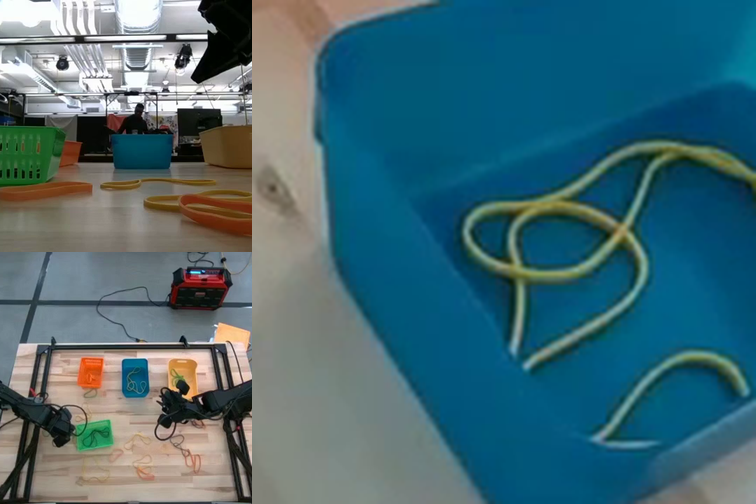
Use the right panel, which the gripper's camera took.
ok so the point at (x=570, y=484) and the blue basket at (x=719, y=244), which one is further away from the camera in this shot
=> blue basket at (x=719, y=244)
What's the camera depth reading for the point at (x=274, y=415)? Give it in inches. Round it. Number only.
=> 11
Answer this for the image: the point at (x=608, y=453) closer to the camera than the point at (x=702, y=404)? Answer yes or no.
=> yes
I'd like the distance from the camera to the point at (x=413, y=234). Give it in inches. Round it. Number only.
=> 10
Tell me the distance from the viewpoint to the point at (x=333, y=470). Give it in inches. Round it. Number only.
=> 11
